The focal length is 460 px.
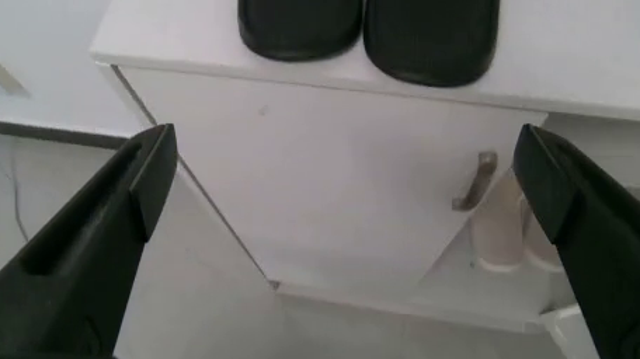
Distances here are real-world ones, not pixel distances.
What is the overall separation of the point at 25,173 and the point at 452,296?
42.67 inches

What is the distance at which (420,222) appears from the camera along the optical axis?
507 mm

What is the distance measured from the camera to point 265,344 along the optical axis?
1046mm

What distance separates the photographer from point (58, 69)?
0.89 metres

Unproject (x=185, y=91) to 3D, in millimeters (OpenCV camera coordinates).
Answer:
(-98, -65, 328)

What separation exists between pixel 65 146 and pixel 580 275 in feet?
4.27

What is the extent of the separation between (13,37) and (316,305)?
2.701 ft

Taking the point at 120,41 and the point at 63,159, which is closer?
the point at 120,41

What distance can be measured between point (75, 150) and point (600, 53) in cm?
120.2

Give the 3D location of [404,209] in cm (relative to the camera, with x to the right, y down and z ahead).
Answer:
(8.9, 3.1, 48.4)

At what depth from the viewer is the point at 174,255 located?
109.9 cm

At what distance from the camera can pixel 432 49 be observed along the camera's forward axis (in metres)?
0.28

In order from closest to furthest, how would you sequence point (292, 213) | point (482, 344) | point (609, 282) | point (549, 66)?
point (609, 282), point (549, 66), point (292, 213), point (482, 344)

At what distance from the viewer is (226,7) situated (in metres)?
0.31

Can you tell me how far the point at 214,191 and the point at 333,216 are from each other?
14.1cm

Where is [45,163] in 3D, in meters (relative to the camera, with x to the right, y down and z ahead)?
(-0.715, -0.043, 1.166)

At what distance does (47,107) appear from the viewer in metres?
1.03

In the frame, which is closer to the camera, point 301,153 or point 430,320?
point 301,153

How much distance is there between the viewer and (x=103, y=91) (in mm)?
930

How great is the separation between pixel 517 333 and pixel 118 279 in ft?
3.65

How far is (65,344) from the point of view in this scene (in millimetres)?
73

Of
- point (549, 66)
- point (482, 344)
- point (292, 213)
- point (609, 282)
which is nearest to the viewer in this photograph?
point (609, 282)

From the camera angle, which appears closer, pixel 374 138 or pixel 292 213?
pixel 374 138
